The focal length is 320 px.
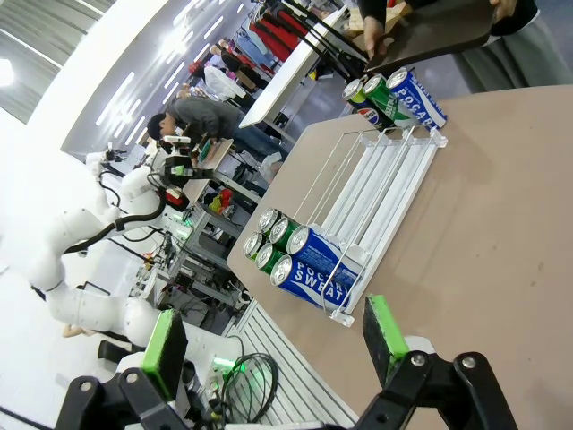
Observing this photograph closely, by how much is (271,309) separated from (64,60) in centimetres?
408.0

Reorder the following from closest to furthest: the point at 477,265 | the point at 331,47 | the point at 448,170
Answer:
the point at 477,265
the point at 448,170
the point at 331,47

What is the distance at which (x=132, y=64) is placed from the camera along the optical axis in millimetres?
3733

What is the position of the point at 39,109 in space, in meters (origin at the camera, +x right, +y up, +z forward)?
(-3.009, 1.368, 2.971)

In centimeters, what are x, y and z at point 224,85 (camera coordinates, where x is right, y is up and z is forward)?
(-82.3, 178.9, 396.2)

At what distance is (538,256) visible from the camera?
304 mm

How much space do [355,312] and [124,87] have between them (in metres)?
4.599

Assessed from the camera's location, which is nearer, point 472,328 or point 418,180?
point 472,328

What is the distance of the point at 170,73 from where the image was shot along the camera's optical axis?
4.160 m

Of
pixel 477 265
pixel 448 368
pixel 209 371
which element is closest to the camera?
pixel 448 368

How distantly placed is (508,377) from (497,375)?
0.60 inches

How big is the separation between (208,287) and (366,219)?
232.3 cm

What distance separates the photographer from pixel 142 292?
8.176ft

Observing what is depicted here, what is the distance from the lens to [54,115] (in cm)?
308.1

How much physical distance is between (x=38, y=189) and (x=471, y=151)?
4142mm

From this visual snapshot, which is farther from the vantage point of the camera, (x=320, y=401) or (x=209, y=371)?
(x=209, y=371)

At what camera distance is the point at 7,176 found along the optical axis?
2760 millimetres

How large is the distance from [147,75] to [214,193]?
2.036 meters

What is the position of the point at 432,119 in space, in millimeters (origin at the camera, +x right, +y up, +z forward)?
(274, 193, 550)

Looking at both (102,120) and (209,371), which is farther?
(102,120)

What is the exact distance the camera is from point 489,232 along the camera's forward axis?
38.3cm

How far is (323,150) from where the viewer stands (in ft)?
3.118

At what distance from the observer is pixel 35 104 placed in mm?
2924
